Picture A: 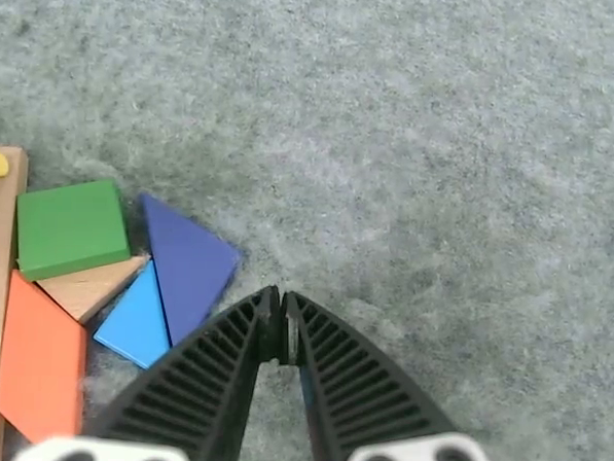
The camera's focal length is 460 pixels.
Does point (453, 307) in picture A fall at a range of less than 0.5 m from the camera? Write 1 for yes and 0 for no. 1
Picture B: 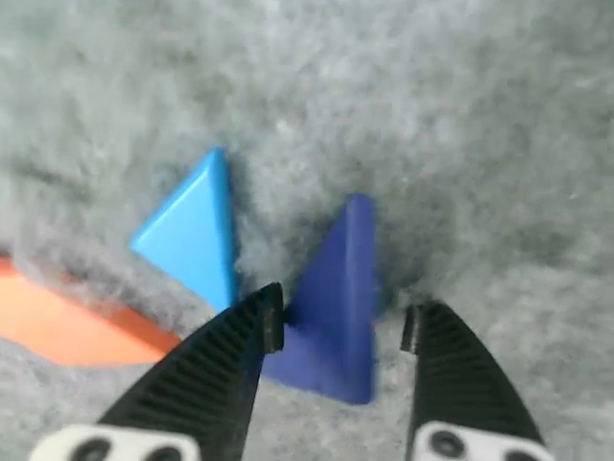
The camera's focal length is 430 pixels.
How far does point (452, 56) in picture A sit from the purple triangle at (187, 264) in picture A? 0.183 m
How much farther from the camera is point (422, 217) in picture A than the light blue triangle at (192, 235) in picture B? 0.111 m
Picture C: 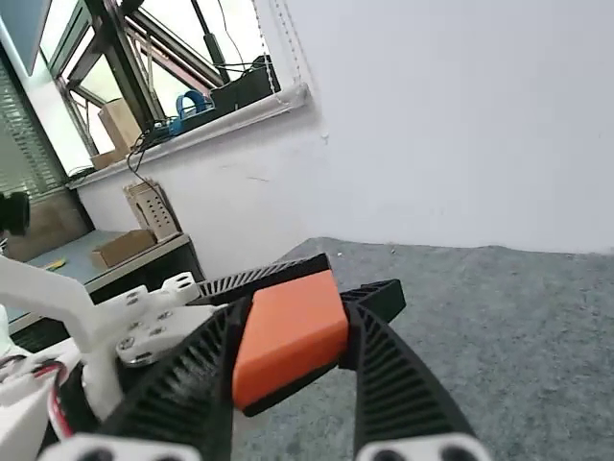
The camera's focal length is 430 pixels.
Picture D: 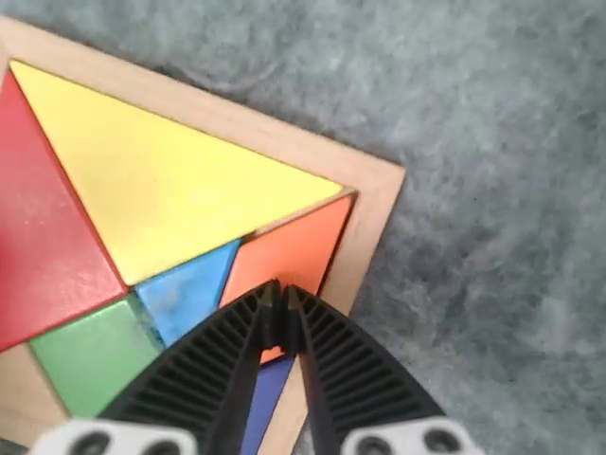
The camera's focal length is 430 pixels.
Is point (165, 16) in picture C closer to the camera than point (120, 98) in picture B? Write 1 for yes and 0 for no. 0
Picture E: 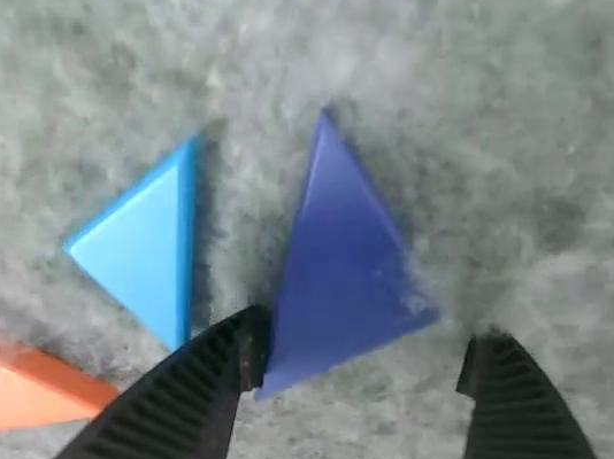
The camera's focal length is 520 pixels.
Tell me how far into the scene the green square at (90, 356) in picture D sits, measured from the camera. 0.128 m
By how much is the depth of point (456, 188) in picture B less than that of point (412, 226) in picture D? 0.026 m
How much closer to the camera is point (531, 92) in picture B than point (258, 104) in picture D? 0.035 m
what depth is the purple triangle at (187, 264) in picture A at 0.181 m
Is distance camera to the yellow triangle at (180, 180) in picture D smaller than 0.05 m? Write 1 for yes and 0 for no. 0
